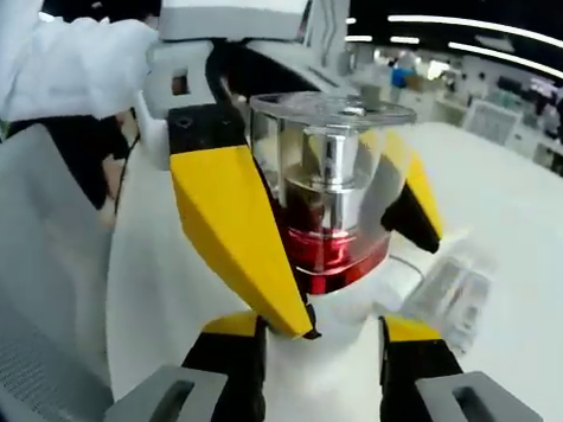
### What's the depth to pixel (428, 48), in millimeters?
Looks like 3170 mm.

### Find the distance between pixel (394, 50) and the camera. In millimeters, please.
3564 mm, roughly.

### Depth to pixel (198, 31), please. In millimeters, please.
93 mm from the camera.

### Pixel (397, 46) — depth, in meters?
The depth is 3.495 m.

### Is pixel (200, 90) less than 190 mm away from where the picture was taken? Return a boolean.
True

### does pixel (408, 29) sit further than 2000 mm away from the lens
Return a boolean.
True

